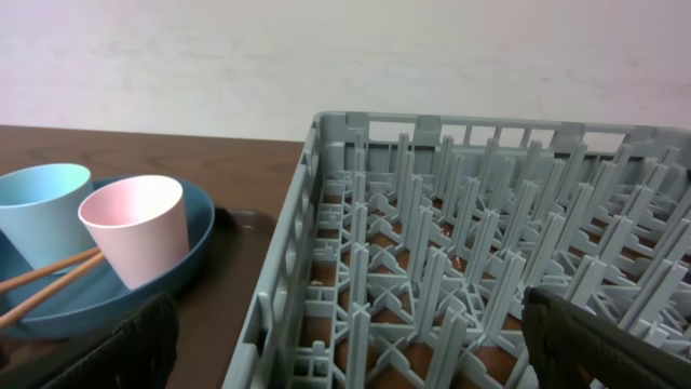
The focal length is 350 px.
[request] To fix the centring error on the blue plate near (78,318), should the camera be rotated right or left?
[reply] Left
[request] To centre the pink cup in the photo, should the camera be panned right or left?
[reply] Left
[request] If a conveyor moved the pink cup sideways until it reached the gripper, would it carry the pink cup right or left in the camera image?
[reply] Right
